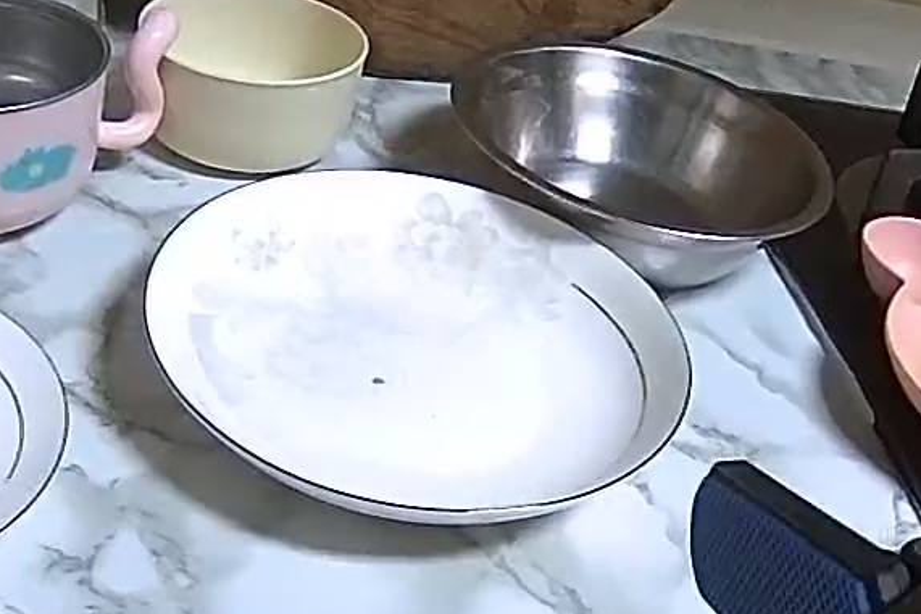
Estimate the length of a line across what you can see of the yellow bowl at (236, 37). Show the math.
Physical size ≈ 9.2 cm
Edge pixels: (160, 78), (360, 78)
Apparent size = 360 − 160 = 200 px
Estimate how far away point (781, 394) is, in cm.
48.4
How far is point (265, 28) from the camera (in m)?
0.63
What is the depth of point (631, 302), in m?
0.47
